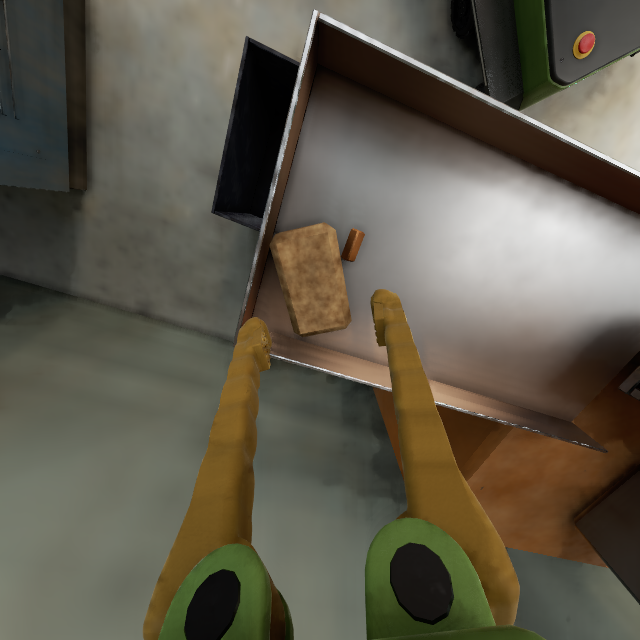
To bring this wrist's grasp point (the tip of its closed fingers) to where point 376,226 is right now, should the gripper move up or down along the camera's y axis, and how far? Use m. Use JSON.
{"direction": "up", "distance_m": 0.090}

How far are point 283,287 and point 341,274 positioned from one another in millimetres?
52

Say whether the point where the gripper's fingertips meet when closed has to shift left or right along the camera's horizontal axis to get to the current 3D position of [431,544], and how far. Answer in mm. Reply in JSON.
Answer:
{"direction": "right", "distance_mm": 20}

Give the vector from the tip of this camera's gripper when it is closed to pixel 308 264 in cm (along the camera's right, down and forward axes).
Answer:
(-0.9, -4.6, 2.9)

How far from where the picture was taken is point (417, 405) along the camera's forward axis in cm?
7.5

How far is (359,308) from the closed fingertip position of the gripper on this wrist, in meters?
0.10

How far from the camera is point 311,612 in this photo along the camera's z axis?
1.419ft

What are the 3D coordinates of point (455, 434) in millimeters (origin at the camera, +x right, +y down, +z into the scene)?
(250, 211, 451)

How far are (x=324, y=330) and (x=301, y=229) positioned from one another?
9.0cm

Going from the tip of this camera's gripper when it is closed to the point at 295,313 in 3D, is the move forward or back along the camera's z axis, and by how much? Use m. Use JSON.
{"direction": "forward", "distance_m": 0.046}

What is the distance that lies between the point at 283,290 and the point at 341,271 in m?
0.05

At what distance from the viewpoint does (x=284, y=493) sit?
0.60m

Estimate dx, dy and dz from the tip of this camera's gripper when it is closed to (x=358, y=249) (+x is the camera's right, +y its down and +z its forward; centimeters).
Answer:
(3.8, -7.0, 6.8)

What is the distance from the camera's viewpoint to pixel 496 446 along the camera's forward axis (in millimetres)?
383

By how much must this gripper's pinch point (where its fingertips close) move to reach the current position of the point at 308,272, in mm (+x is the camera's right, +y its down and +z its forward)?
(-9, -40, 32)

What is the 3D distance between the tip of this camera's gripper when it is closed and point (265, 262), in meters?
0.11

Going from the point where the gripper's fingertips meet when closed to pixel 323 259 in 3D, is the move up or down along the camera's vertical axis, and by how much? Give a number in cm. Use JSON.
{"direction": "up", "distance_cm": 5.0}

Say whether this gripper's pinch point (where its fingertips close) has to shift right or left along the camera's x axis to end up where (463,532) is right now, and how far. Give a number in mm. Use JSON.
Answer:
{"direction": "right", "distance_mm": 27}

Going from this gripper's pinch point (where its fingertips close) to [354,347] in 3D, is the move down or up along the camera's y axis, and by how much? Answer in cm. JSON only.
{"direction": "down", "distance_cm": 3.2}

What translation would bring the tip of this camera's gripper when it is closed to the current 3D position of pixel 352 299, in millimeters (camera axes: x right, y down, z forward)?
(35, -22, 88)
